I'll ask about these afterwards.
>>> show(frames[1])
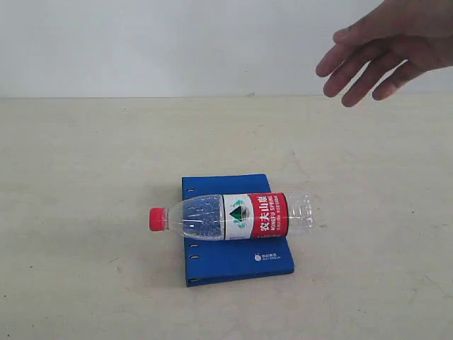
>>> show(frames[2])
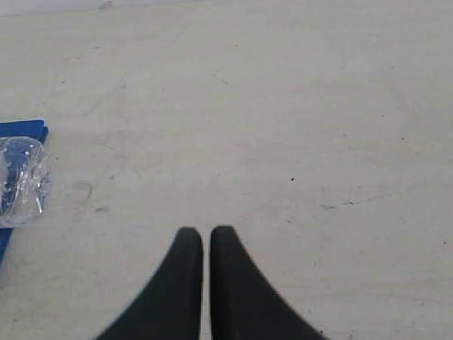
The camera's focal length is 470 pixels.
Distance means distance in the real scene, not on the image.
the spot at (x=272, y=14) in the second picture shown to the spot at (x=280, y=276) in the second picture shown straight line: 385 mm
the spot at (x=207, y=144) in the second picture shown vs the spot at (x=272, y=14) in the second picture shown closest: the spot at (x=207, y=144) in the second picture shown
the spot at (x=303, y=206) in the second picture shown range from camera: 345 mm
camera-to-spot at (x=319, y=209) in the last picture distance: 342 mm
